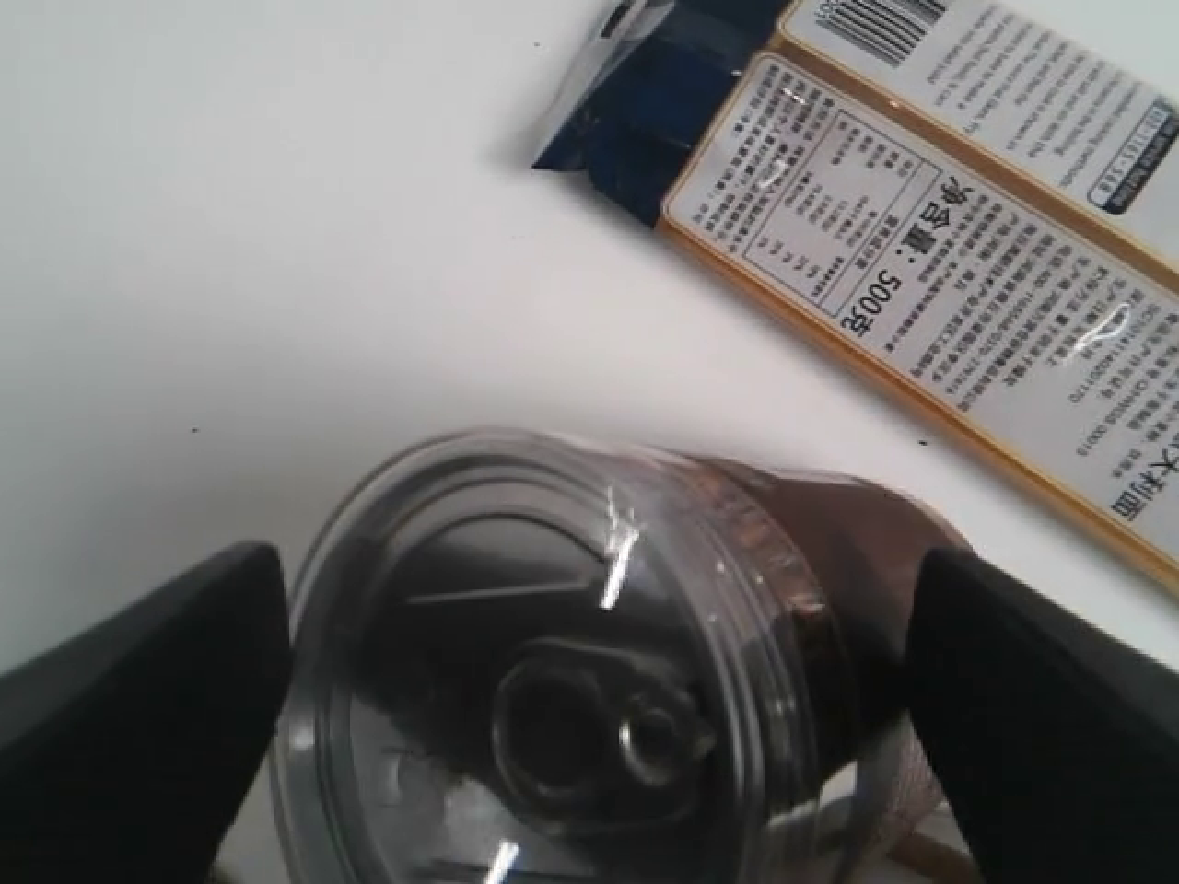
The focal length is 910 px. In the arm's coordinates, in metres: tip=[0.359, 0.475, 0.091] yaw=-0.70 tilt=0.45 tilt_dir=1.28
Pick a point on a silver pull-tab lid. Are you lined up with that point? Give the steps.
Silver pull-tab lid: pixel (555, 721)
Where the gripper would land: (599, 660)
Error right in the image ~ -0.003 m
Error up in the image ~ -0.004 m
Image right, in the arm's axes = (cos(yaw), sin(yaw)) = (cos(-0.70), sin(-0.70)) = (0.765, -0.644)
Image up, in the arm's axes = (-sin(yaw), cos(yaw)) = (0.644, 0.765)
Move = error right * image right + error up * image up = -0.003 * (0.765, -0.644) + (-0.004) * (0.644, 0.765) = (-0.005, -0.001) m
New position = tip + move = (0.359, 0.475) + (-0.005, -0.001) = (0.354, 0.474) m
Distance to move = sqrt((-0.005)**2 + (-0.001)**2) = 0.005 m
Lined up (within 0.02 m)? 0.005 < 0.02, so yes
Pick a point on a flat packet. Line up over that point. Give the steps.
Flat packet: pixel (922, 242)
Where the gripper would land: (599, 660)
Error right in the image ~ 0.056 m
Error up in the image ~ 0.076 m
Image right, in the arm's axes = (cos(yaw), sin(yaw)) = (cos(-0.70), sin(-0.70)) = (0.765, -0.644)
Image up, in the arm's axes = (-sin(yaw), cos(yaw)) = (0.644, 0.765)
Move = error right * image right + error up * image up = 0.056 * (0.765, -0.644) + 0.076 * (0.644, 0.765) = (0.092, 0.022) m
New position = tip + move = (0.359, 0.475) + (0.092, 0.022) = (0.451, 0.497) m
Distance to move = sqrt(0.092**2 + 0.022**2) = 0.095 m
Lined up already (within 0.02 m)? 0.095 >= 0.02, so no
